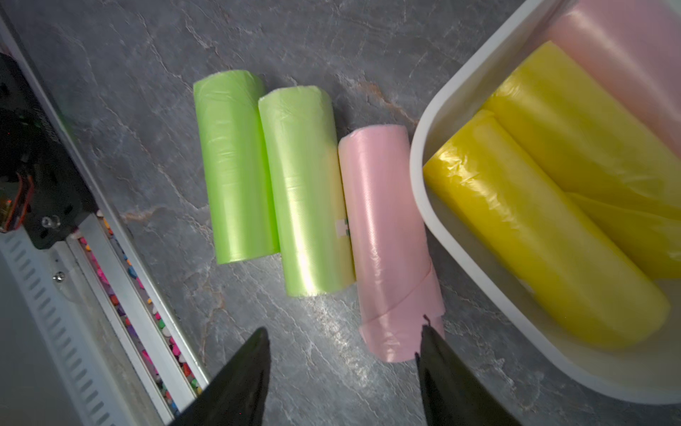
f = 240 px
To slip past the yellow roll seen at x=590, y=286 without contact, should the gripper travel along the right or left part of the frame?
left

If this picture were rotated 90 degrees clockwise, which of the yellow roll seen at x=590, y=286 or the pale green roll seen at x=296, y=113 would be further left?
the yellow roll

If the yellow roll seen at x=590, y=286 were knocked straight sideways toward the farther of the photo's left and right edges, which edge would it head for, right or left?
left

